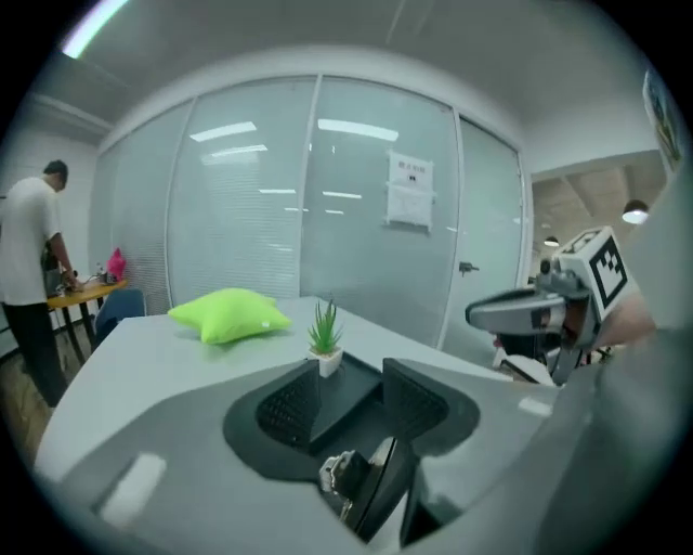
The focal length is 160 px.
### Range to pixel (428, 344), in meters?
1.161 m

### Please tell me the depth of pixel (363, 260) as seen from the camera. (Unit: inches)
39.3 in

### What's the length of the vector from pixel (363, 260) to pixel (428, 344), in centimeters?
84.3 cm

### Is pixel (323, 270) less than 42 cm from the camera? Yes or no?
no

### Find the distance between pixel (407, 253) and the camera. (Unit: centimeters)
101.6 cm

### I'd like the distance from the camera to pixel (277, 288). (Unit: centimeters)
97.5 cm

